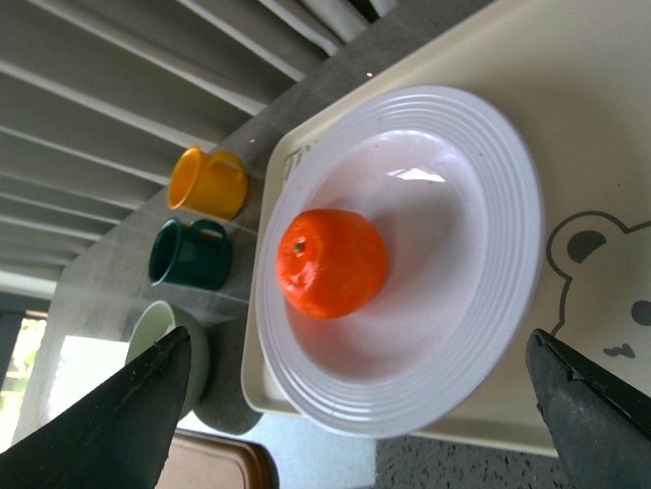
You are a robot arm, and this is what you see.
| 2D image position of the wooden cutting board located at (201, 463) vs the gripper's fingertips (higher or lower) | Lower. |
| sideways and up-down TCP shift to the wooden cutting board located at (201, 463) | Left: 5 in / down: 11 in. |
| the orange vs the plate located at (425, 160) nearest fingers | The orange. |
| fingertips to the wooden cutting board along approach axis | 6 in. |
